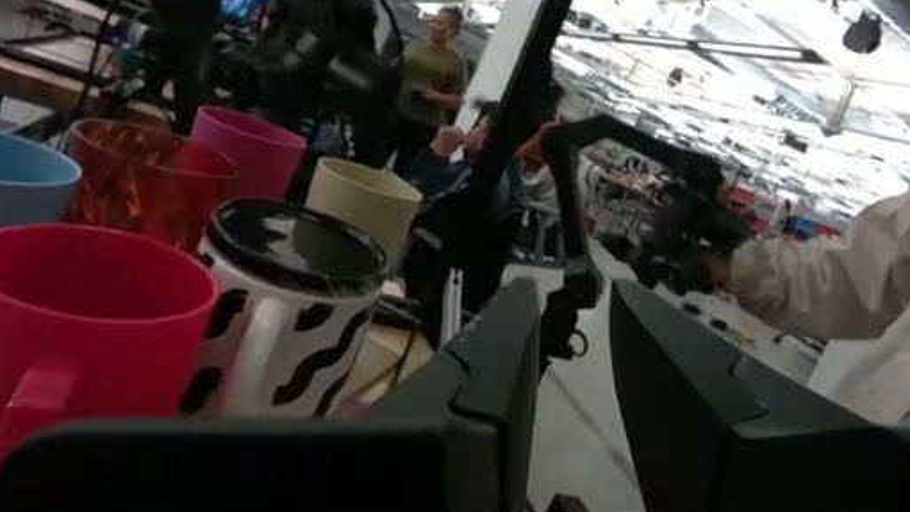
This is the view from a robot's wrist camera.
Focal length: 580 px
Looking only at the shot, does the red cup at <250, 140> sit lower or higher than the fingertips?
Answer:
higher
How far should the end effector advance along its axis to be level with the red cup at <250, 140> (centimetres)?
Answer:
29.0 cm
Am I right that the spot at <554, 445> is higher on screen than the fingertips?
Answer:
no
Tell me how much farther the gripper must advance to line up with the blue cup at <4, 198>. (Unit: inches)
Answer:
5.2 in
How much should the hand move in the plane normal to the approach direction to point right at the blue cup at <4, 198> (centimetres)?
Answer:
left 23.4 cm, down 2.4 cm
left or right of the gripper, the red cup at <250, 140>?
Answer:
left
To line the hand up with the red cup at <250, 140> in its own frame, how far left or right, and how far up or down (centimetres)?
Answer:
left 20.3 cm, down 3.6 cm
